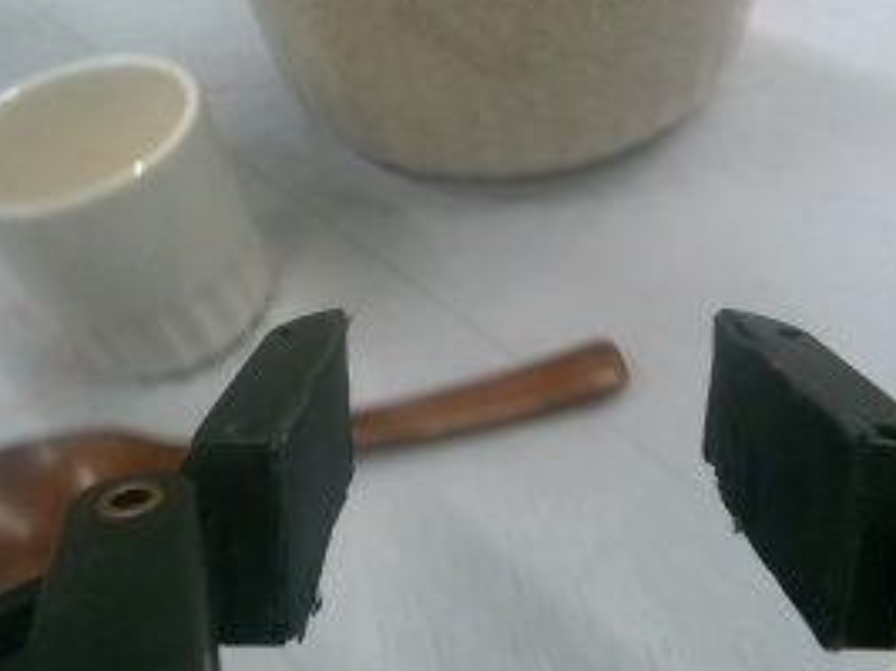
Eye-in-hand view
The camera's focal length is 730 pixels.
Judging from the image, the small white cup seen at (x=166, y=303) is about 9 cm long.
The small white cup seen at (x=166, y=303) measures 6 cm across.
The small white cup seen at (x=166, y=303) has a depth from the camera of 19 cm.
